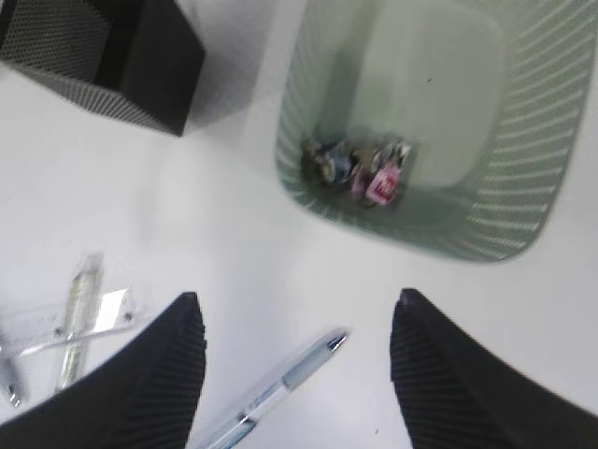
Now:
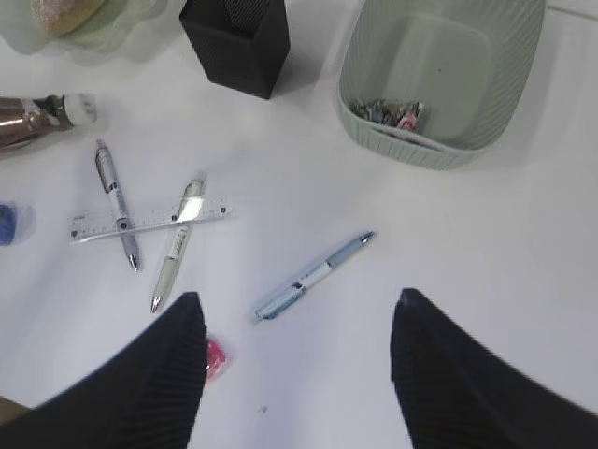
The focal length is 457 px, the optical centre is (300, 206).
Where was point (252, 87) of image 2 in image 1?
[153, 127]
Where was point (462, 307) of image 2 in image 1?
hidden
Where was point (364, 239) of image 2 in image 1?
[335, 346]
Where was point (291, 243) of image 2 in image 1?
[230, 354]
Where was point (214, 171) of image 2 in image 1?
[112, 254]
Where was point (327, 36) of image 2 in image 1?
[261, 29]
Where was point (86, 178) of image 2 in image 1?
out of view
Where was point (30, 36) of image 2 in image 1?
out of view
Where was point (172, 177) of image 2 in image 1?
[51, 267]
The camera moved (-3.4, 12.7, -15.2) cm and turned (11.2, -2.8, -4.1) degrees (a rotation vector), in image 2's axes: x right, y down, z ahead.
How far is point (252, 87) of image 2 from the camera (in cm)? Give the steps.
Same point in image 1: (153, 127)
Lens distortion: small
Without the rotation = (153, 127) rotated by (-11.2, 2.8, 4.1) degrees = (182, 208)
Parallax in y = 208 - 87 = 121 px
Pixels from centre = 208 - 206 = 2 px
Depth = (focal length * move down - pixels from centre * move ahead) / parallax = (457 * 12.7 - 2 * (-15.2)) / 121 = (5803.9 - (-30.4)) / 121 = 5834.3 / 121 = 48.2 cm
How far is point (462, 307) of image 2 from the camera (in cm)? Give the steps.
Same point in image 1: hidden, so can't triangulate
Depth by eye: about 43.1 cm
